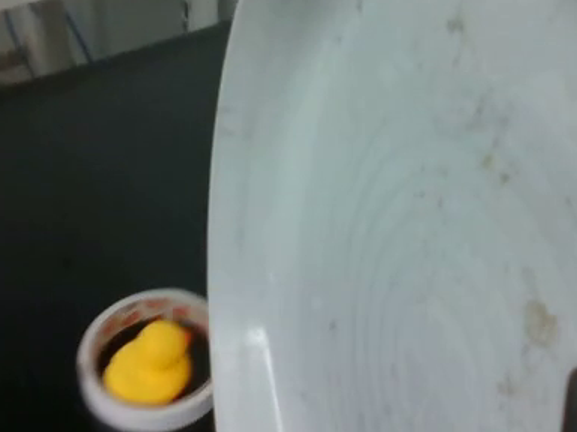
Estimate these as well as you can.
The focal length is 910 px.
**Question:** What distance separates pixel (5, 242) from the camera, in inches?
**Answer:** ~24.6 inches

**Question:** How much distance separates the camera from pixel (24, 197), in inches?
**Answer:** ~25.8 inches

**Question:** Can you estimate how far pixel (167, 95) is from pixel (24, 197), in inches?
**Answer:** ~5.9 inches

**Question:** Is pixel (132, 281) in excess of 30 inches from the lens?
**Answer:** nope

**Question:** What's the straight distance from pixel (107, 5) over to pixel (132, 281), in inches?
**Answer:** ~18.3 inches

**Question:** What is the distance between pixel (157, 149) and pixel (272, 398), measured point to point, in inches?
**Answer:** ~18.2 inches

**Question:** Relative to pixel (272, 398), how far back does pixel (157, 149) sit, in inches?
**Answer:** ~17.4 inches

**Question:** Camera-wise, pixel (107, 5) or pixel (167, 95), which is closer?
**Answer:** pixel (167, 95)

